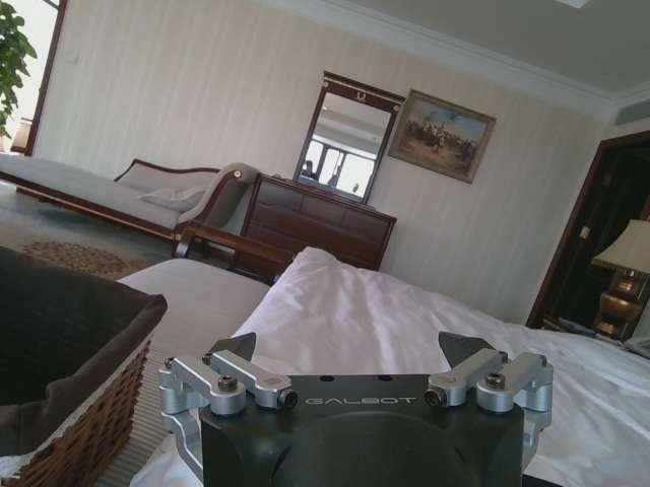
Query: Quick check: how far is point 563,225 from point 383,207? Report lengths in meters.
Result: 1.639 meters
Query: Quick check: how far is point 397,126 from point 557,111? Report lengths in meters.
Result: 1.402 meters
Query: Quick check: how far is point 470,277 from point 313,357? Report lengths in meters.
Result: 3.347 meters
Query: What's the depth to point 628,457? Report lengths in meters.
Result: 0.665 meters
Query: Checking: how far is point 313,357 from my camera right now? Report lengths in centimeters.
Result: 60.7 centimeters
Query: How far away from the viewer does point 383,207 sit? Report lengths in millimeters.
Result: 3604 millimeters
